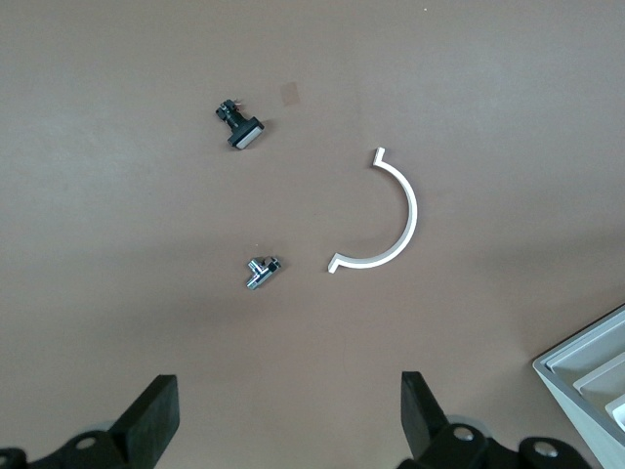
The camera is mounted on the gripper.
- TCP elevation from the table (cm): 41.2
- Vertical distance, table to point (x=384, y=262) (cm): 2.0
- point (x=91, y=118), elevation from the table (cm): 0.0
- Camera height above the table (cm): 56.1
